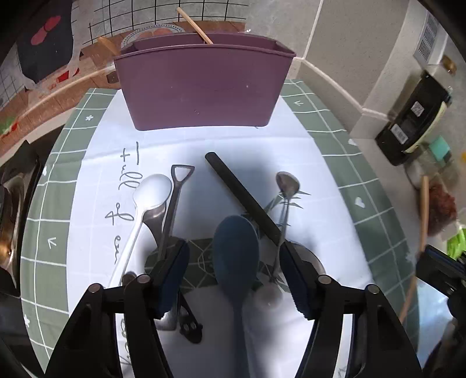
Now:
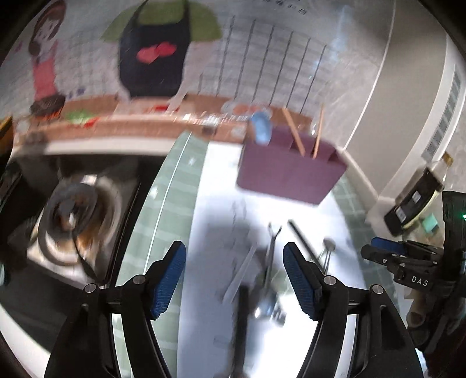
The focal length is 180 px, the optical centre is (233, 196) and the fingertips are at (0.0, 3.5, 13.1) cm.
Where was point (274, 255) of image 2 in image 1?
[176, 216]
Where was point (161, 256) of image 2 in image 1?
[46, 248]
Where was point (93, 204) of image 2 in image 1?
[1, 208]
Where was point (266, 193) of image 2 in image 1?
[176, 127]
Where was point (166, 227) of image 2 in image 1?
[49, 210]
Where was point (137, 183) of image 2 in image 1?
[34, 168]
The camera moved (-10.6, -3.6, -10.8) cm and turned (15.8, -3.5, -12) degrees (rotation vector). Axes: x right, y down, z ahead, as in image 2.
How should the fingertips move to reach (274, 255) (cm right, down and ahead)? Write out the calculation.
Match in image 1: (176, 216)
Lens distortion: small
With the camera's turn undone = (176, 216) rotated by (-15.8, 3.5, 12) degrees = (176, 256)
Parallax in x = 176 − 274 = -98 px
Pixels from centre = 176 − 233 = -57 px
Depth = (focal length × move right − pixels from centre × move ahead) ÷ parallax = (180 × (-10.6) − (-57) × (-10.8)) ÷ (-98) = (-1908 − 615.6) ÷ (-98) = -2523.6 ÷ (-98) = 25.8 cm
Right of the camera ≈ 6.2 cm
Down from the camera ≈ 9.0 cm
Offset = (right, down, depth) − fingertips = (6.2, 9.0, 25.8) − (0.0, 3.5, 13.1) = (6.2, 5.5, 12.7) cm
Between the fingers? no
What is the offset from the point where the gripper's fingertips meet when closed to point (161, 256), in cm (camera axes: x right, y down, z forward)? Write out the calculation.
Match in image 1: (46, 248)
Lens distortion: too large to triangulate
Estimated depth ≈ 20.7 cm
Right of the camera ≈ -9.2 cm
Down from the camera ≈ 7.6 cm
Offset = (right, down, depth) − fingertips = (-9.2, 7.6, 20.7) − (0.0, 3.5, 13.1) = (-9.2, 4.1, 7.6) cm
Between the fingers? no
